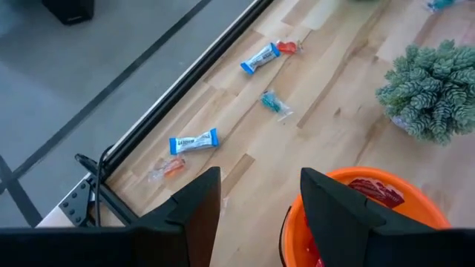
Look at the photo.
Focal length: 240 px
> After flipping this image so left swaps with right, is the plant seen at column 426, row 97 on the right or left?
left
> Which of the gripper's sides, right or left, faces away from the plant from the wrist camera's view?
left
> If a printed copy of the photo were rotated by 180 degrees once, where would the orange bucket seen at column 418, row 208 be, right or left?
left
